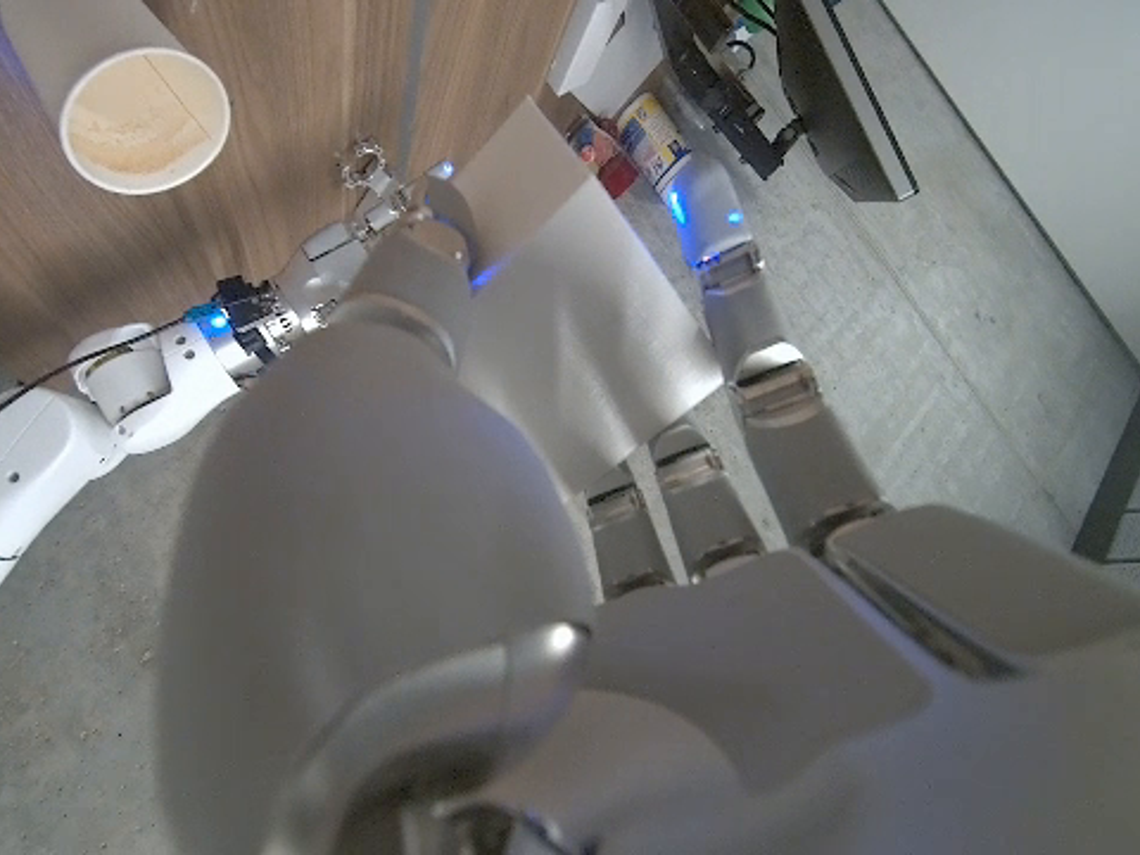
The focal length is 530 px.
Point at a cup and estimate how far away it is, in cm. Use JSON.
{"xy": [131, 96], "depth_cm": 31.6}
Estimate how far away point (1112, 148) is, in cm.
156.7
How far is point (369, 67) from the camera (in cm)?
51.4
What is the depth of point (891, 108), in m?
1.671
